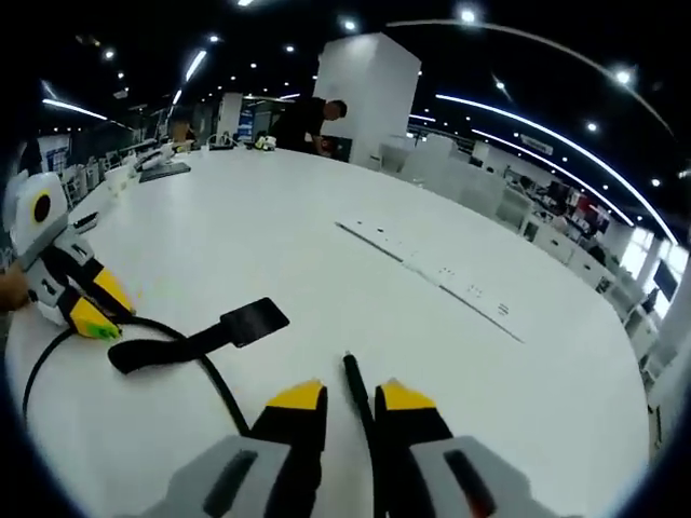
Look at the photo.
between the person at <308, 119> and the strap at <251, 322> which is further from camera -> Of the person at <308, 119> and the strap at <251, 322>, the camera is farther from the person.
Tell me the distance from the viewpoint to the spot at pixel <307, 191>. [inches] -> Looking through the camera, the spot at pixel <307, 191> is about 18.7 inches away.
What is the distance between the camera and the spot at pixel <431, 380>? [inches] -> The camera is separated from the spot at pixel <431, 380> by 5.6 inches.
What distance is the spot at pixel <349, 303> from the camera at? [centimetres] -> The camera is separated from the spot at pixel <349, 303> by 19.6 centimetres.
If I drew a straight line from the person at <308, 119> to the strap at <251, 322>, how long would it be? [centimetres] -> Measured in 3D, the distance from the person at <308, 119> to the strap at <251, 322> is 232.9 centimetres.
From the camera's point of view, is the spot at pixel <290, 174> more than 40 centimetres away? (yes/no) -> Yes
